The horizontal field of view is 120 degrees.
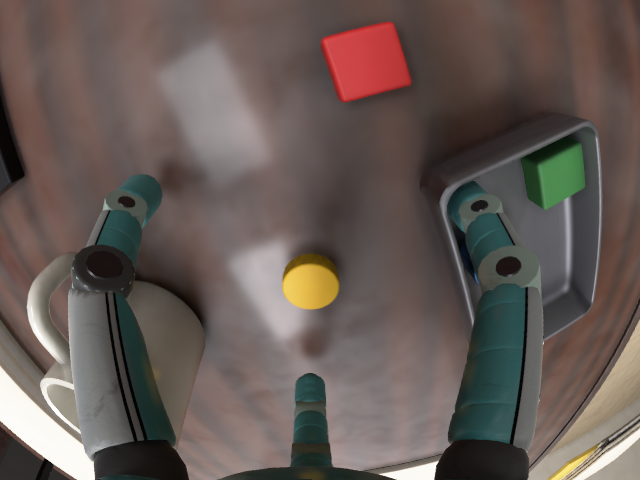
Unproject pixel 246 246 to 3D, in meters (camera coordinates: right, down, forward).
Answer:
(-0.036, 0.003, 0.147)

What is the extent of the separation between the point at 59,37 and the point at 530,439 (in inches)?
8.89

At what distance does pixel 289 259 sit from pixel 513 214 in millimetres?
120

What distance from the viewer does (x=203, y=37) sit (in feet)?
0.33

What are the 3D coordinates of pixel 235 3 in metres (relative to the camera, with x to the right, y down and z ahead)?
(-0.034, -0.096, 0.094)

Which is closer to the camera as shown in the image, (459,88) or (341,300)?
(459,88)

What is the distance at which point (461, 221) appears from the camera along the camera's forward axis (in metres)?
0.10

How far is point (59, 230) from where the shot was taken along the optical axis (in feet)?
0.46

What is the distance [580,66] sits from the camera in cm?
10.0

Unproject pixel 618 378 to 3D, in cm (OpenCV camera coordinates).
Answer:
(319.1, 148.1, 188.5)

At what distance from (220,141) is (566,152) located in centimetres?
15.8

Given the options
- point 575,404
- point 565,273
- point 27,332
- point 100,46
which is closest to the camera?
point 100,46

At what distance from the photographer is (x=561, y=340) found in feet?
0.65

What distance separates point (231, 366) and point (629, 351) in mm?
3419

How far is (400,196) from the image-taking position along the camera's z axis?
0.14m

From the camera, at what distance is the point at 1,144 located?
0.329 ft

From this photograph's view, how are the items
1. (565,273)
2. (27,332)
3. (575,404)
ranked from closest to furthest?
(565,273)
(27,332)
(575,404)

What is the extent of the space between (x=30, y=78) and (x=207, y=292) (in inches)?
6.50

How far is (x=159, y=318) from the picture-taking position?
0.451 feet

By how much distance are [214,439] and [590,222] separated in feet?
1.17

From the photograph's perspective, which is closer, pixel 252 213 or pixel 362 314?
pixel 252 213

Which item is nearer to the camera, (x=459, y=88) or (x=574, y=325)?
(x=459, y=88)

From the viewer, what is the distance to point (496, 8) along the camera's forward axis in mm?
93
